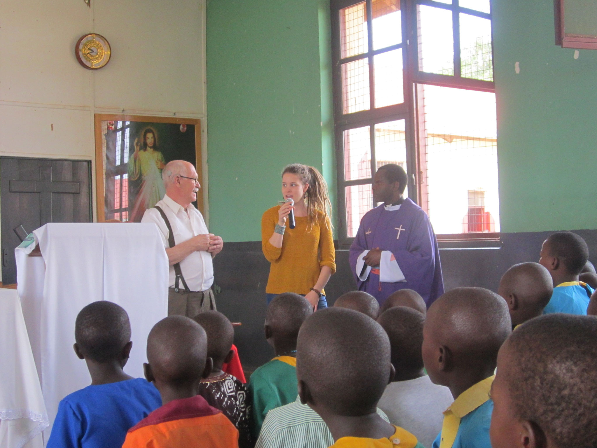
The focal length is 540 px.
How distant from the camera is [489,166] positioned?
414cm

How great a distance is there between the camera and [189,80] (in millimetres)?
6543

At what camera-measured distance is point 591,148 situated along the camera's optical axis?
3188 mm

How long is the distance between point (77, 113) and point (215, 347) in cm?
501

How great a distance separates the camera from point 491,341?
1.27 meters

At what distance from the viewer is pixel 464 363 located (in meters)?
1.27

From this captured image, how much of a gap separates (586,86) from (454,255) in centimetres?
141

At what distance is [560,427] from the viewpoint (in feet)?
2.00

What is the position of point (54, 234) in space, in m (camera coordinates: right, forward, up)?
(-1.04, 2.29, -0.04)

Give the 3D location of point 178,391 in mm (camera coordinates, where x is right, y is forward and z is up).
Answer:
(-338, 1518, -472)

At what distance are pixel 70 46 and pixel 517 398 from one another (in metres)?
6.44

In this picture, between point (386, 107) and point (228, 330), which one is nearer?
point (228, 330)

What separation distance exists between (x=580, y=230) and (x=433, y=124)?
5.66 ft

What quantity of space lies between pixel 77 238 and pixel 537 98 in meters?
2.86

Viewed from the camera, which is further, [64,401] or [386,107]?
[386,107]

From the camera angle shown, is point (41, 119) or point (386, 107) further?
point (41, 119)

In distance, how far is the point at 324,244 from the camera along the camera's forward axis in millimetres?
3342

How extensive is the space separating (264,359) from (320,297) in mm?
2537

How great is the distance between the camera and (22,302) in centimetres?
224

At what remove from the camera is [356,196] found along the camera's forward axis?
5.08 meters

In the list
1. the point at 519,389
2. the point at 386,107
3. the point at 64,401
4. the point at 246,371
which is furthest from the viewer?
the point at 246,371

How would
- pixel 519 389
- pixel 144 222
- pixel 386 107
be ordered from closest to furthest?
pixel 519 389, pixel 144 222, pixel 386 107

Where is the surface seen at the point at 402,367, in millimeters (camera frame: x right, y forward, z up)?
(309, 1596, -424)
